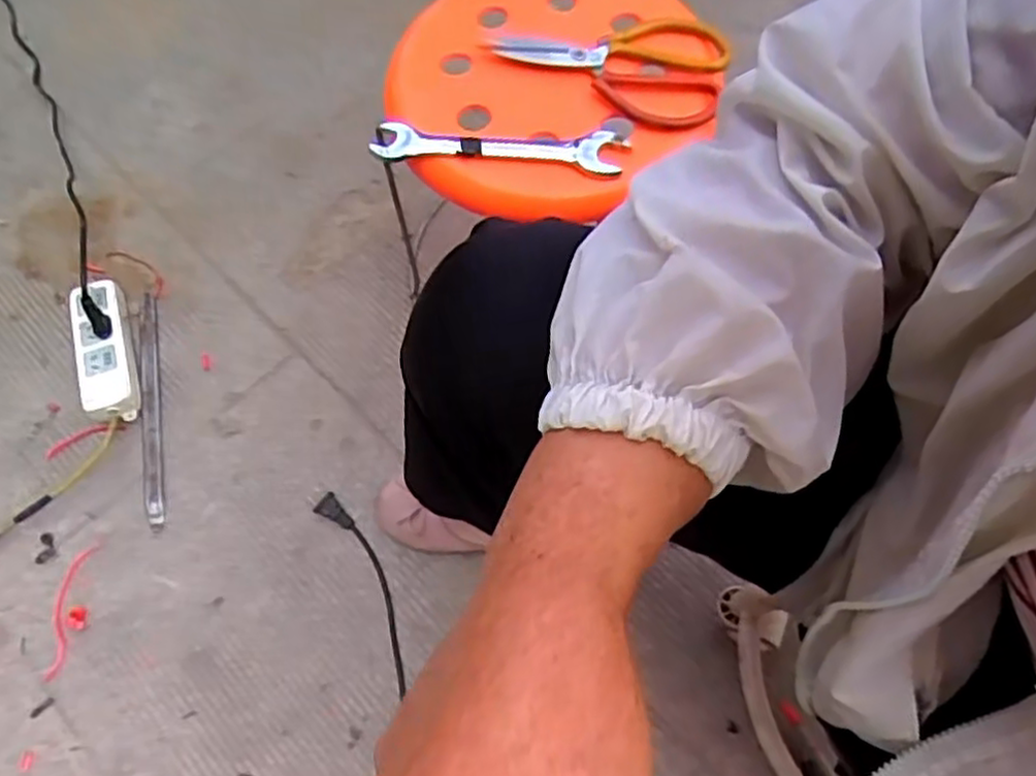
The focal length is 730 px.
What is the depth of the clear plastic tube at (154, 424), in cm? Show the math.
Opposite edges: (147, 292), (156, 529)
Actual span ~ 26.3 cm
Span in pixels = sqrt((156 - 147)**2 + (529 - 292)**2) = 237 px
Distance from the camera = focal length * actual span / span in pixels = 730 * 26.3 / 237 = 81.0 cm
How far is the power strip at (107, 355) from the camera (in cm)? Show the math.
Opposite edges: (107, 278), (127, 421)
Actual span ~ 16.4 cm
Span in pixels = sqrt((127 - 107)**2 + (421 - 278)**2) = 144 px
Distance from the camera = focal length * actual span / span in pixels = 730 * 16.4 / 144 = 83.1 cm
